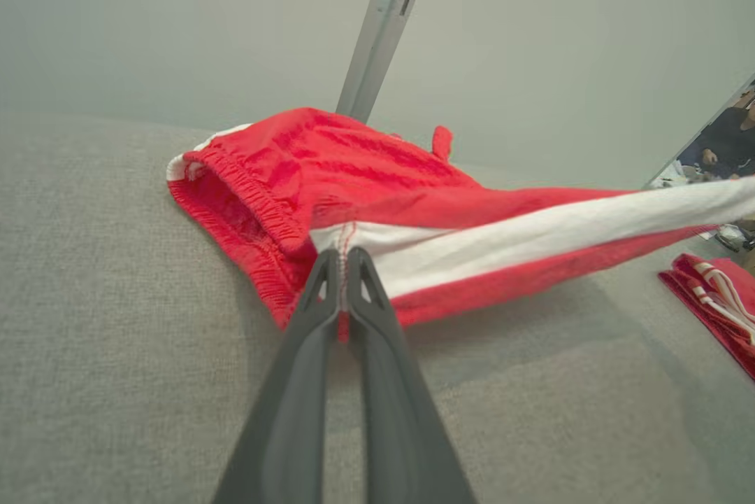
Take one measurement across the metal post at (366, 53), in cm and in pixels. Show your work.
Real span ~ 7.0 cm
Edges: (354, 48), (390, 62)
Span in the image = sqrt((390 - 354)**2 + (62 - 48)**2) = 39 px
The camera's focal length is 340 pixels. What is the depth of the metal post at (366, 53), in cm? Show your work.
Distance from the camera = focal length * real span / span in the image = 340 * 7.0 / 39 = 61.0 cm
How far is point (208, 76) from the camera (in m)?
0.536
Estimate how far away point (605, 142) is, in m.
0.892
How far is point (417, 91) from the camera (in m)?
0.661
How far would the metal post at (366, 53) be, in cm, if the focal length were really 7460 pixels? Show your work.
Distance from the camera = focal length * real span / span in the image = 7460 * 7.0 / 39 = 1339.0 cm
